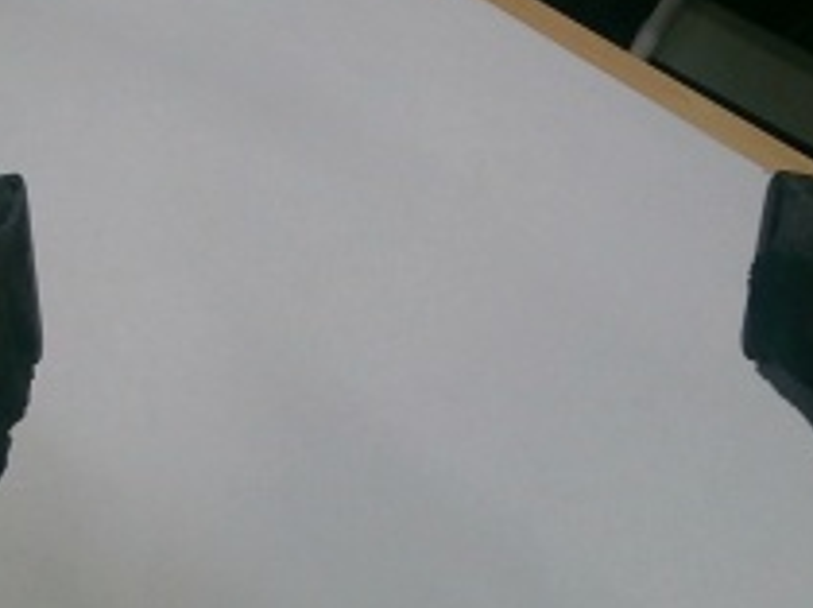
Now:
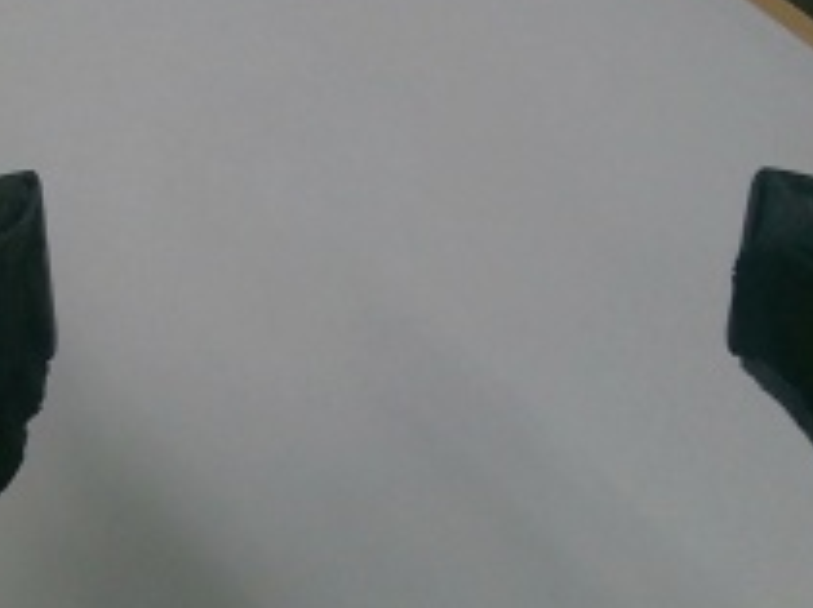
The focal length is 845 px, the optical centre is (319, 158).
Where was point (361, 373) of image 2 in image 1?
[240, 472]
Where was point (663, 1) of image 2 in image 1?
[531, 88]
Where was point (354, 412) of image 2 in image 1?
[233, 509]
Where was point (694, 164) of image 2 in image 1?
[560, 238]
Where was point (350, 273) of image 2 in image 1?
[229, 379]
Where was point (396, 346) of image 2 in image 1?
[274, 443]
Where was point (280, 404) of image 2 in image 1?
[163, 510]
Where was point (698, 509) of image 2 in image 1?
[563, 562]
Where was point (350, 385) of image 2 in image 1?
[229, 484]
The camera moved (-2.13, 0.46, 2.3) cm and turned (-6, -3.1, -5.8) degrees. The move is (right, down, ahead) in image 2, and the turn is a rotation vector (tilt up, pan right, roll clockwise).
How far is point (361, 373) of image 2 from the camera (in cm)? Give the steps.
Same point in image 1: (240, 472)
Lens distortion: small
Corrected for the turn = (240, 472) rotated by (6, 3.1, 5.8) degrees = (262, 367)
Disparity in x = 262 - 361 = -99 px
Pixels from centre = 262 - 319 = -57 px
Depth = (focal length * move right - pixels from centre * move ahead) / disparity = (845 * (-2.13) - (-57) * 2.3) / (-99) = (-1799.85 - (-131.1)) / (-99) = -1668.75 / (-99) = 16.9 cm
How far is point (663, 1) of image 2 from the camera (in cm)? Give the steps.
Same point in image 1: (531, 88)
Lens distortion: small
Corrected for the turn = (531, 88) rotated by (6, 3.1, 5.8) degrees = (594, 21)
Disparity in x = 594 - 663 = -69 px
Pixels from centre = 594 - 319 = 275 px
Depth = (focal length * move right - pixels from centre * move ahead) / disparity = (845 * (-2.13) - 275 * 2.3) / (-69) = (-1799.85 - 632.5) / (-69) = -2432.35 / (-69) = 35.3 cm
